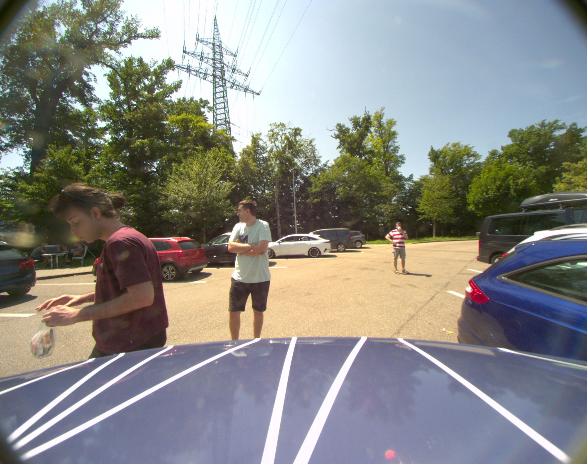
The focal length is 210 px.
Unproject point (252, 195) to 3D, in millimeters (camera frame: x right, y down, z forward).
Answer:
(-5102, -4712, 25135)

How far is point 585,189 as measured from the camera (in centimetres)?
1376

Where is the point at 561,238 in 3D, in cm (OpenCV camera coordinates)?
(421, 7, 325)

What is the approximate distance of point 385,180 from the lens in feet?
96.6

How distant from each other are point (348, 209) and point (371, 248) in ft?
36.0

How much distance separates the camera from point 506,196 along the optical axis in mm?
23632

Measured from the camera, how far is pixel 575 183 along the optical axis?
1351cm

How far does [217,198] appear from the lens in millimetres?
16479

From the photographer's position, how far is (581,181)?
13523mm

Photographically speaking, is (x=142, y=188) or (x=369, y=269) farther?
(x=142, y=188)

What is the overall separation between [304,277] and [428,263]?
6374mm

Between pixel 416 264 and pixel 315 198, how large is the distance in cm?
1850

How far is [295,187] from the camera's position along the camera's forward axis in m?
29.8

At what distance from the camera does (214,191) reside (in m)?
19.1

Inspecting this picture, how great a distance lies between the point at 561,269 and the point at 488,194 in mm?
33043

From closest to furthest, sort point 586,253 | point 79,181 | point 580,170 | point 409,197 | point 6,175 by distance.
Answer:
point 586,253, point 79,181, point 580,170, point 6,175, point 409,197

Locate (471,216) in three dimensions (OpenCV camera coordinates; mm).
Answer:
(31759, -3113, 36928)

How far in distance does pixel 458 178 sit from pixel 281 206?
35742 mm

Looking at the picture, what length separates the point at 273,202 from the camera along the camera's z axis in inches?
1098

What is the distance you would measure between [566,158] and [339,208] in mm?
54929

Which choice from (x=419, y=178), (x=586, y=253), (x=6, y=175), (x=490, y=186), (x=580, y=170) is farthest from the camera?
(x=419, y=178)

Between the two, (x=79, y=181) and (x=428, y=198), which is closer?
(x=79, y=181)

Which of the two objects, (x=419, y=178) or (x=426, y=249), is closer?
(x=426, y=249)
